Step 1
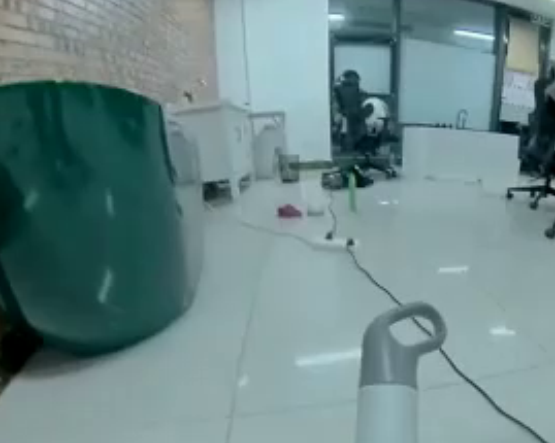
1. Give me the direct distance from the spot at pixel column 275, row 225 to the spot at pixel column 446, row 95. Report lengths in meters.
3.78 m
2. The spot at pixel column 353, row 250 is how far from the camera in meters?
1.38 m
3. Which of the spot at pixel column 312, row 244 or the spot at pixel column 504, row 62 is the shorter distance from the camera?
the spot at pixel column 312, row 244
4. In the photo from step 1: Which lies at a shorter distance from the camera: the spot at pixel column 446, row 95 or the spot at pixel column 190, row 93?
the spot at pixel column 190, row 93
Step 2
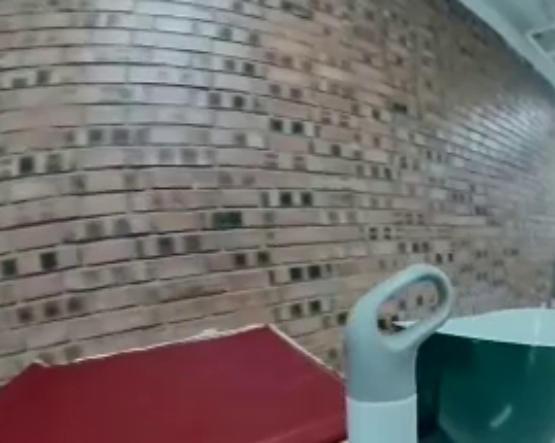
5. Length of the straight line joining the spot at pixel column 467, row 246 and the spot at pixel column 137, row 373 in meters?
1.49 m
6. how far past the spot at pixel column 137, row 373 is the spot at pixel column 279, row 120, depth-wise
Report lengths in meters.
0.52 m
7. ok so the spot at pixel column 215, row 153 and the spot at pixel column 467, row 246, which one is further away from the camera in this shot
the spot at pixel column 467, row 246
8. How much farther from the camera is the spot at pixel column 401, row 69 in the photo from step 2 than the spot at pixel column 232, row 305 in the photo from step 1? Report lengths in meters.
0.27 m
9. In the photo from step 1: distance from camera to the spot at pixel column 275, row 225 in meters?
1.92 m
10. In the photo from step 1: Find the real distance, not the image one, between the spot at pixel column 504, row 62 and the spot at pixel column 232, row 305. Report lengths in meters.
5.29 m
